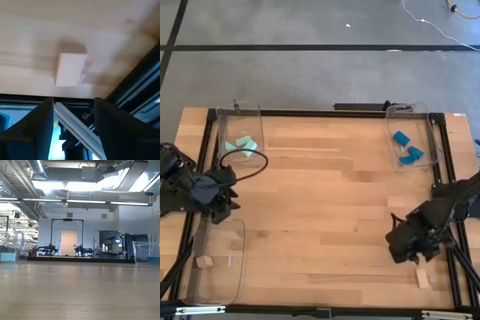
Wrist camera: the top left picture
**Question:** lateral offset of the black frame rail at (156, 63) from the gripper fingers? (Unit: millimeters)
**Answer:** Right 110 millimeters

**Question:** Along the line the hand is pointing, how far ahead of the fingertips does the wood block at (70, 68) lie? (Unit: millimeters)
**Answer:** Around 96 millimeters

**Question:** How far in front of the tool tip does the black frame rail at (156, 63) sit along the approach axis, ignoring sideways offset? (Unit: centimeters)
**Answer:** Around 9.2 centimeters

